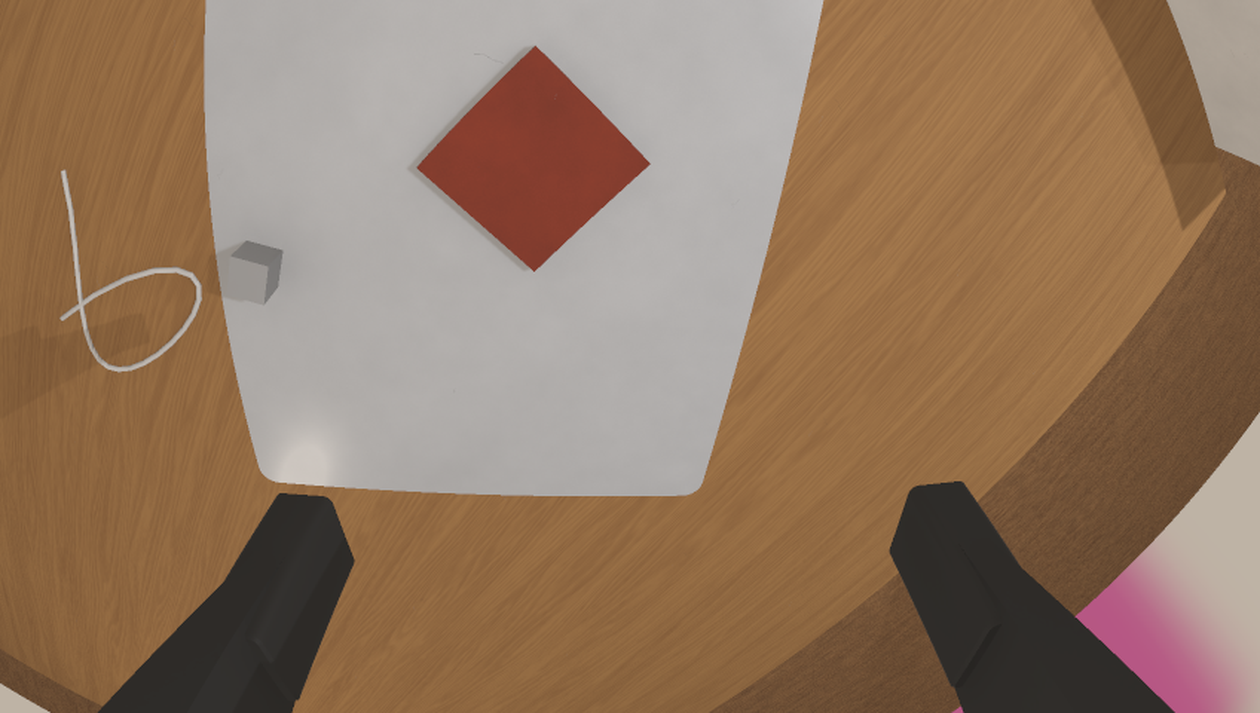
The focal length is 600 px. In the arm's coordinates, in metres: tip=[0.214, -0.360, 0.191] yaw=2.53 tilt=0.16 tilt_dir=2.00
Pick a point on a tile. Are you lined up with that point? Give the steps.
Tile: pixel (534, 159)
Going straight down, the gripper lands at: (547, 163)
Gap right in the picture ≈ -0.008 m
Gap up in the picture ≈ 0.002 m
Picture right, in the arm's axes = (cos(yaw), sin(yaw)) = (cos(2.53), sin(2.53)) = (-0.819, 0.574)
Picture up, in the arm's axes = (-sin(yaw), cos(yaw)) = (-0.574, -0.819)
Move = gap right * picture right + gap up * picture up = -0.008 * (-0.819, 0.574) + 0.002 * (-0.574, -0.819) = (0.005, -0.006) m
Goal = tip + move = (0.214, -0.360) + (0.005, -0.006) = (0.219, -0.366) m
Length of the move = sqrt(0.005^2 + (-0.006)^2) = 0.008 m
Lined up (within 0.02 m)? 0.008 < 0.02, so yes
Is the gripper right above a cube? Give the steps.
Cube: pixel (254, 272)
Going straight down, the gripper lands at: (547, 163)
Gap right in the picture ≈ -0.169 m
Gap up in the picture ≈ -0.036 m
Picture right, in the arm's axes = (cos(yaw), sin(yaw)) = (cos(2.53), sin(2.53)) = (-0.819, 0.574)
Picture up, in the arm's axes = (-sin(yaw), cos(yaw)) = (-0.574, -0.819)
Move = gap right * picture right + gap up * picture up = -0.169 * (-0.819, 0.574) + (-0.036) * (-0.574, -0.819) = (0.159, -0.068) m
Goal = tip + move = (0.214, -0.360) + (0.159, -0.068) = (0.373, -0.428) m
Length of the move = sqrt(0.159^2 + (-0.068)^2) = 0.173 m
Lined up (within 0.02 m)? 0.173 >= 0.02, so no
